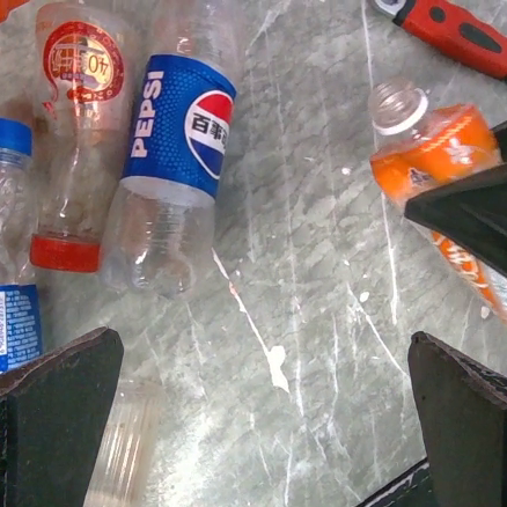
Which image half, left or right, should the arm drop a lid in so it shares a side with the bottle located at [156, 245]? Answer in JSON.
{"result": "left"}

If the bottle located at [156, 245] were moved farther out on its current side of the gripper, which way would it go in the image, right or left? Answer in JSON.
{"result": "left"}

